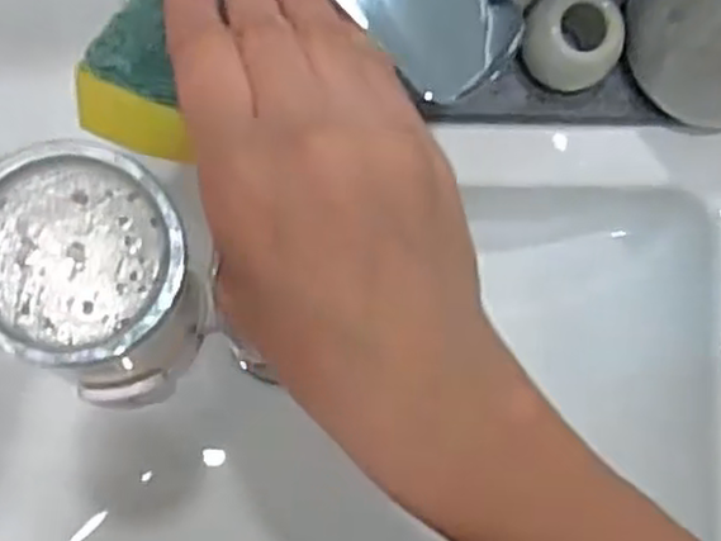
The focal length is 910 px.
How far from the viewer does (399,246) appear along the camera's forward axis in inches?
9.12

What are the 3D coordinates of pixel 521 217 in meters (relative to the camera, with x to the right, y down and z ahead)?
(0.092, -0.029, 0.522)

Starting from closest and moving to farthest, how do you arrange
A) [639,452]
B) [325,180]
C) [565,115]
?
[325,180], [565,115], [639,452]

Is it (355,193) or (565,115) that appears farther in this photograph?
(565,115)

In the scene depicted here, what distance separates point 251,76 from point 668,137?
28.1cm

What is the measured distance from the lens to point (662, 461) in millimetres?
470

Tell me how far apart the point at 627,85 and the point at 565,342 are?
0.15 meters

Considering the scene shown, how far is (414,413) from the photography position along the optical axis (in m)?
0.23

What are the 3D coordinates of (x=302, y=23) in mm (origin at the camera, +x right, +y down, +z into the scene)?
(-16, -69, 265)

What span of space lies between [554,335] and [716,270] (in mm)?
95

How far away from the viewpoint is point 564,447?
9.67 inches

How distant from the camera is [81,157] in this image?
0.821ft

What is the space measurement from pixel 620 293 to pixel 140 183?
0.32m

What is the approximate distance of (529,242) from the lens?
520 mm

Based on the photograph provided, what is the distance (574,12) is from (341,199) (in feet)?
0.74

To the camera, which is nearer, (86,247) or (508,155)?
(86,247)

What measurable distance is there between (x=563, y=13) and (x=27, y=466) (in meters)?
0.34

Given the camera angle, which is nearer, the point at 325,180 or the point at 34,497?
the point at 325,180

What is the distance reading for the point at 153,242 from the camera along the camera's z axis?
249 millimetres

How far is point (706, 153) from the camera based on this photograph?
460mm

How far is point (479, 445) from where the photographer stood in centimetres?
23.0

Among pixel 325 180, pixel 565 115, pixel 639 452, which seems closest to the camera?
pixel 325 180

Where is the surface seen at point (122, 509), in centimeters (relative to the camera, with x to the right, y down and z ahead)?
(-12.6, 12.7, 47.3)
